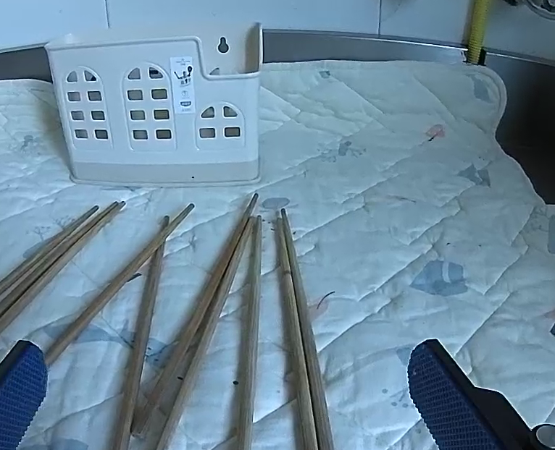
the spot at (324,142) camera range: 49 centimetres.
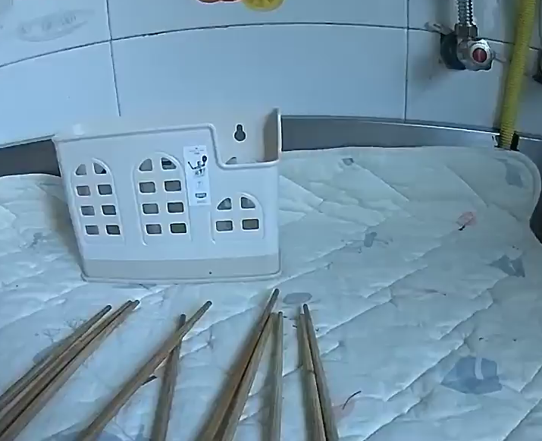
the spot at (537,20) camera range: 43 centimetres.
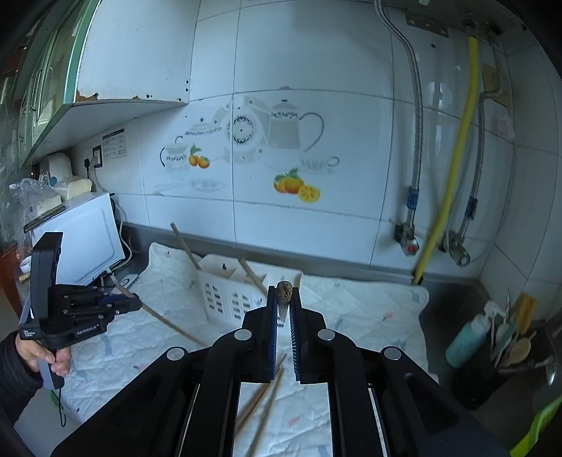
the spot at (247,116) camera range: 40 centimetres.
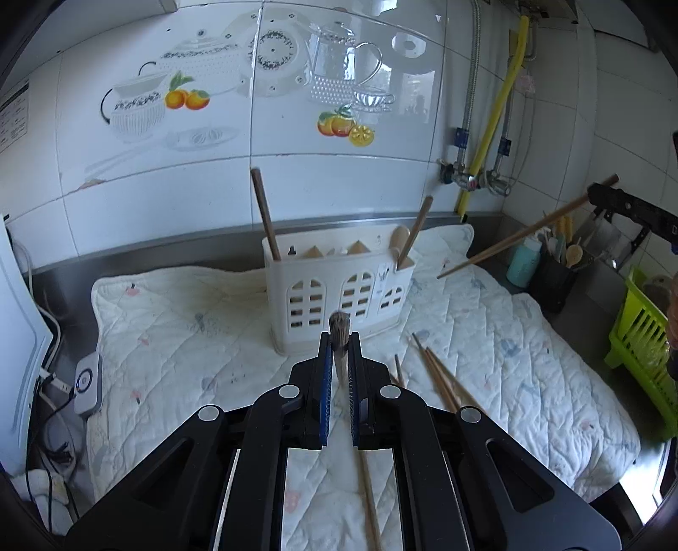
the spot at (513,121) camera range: 48 centimetres.
